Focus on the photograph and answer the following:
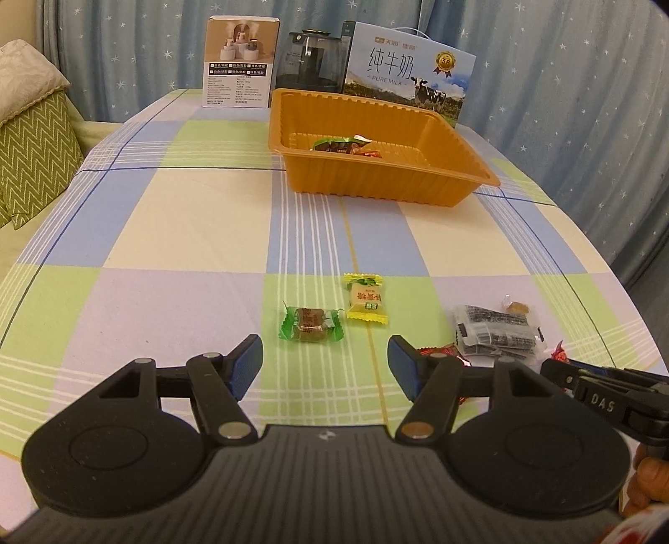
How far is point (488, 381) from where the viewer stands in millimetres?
82

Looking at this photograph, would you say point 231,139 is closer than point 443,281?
No

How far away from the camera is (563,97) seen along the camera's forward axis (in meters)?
0.628

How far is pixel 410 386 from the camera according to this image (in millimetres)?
102

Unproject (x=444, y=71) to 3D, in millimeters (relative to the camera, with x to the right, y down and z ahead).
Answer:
(248, -405, 530)

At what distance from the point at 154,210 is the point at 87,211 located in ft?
0.285

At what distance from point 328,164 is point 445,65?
45.6 centimetres

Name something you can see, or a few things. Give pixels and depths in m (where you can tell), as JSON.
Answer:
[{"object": "dark glass kettle", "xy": [311, 57]}, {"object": "green zigzag cushion", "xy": [31, 154]}, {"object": "yellow candy", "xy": [366, 301], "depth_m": 0.230}, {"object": "orange tray", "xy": [359, 184], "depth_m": 0.332}, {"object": "green-wrapped candy", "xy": [311, 324], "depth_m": 0.204}, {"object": "small white product box", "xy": [240, 62], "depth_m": 0.479}]

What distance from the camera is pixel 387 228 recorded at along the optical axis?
322mm

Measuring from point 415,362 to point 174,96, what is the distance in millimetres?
728

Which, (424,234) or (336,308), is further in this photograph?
(424,234)

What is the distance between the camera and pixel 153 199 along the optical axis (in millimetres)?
295

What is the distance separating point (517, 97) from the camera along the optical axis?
0.687 meters

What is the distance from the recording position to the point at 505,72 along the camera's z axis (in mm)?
649

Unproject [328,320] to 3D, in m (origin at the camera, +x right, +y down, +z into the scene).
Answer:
(0.001, 0.038, 0.209)

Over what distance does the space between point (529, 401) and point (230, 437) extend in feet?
0.236

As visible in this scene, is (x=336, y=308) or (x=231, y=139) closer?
(x=336, y=308)

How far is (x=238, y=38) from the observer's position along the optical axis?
0.444 meters
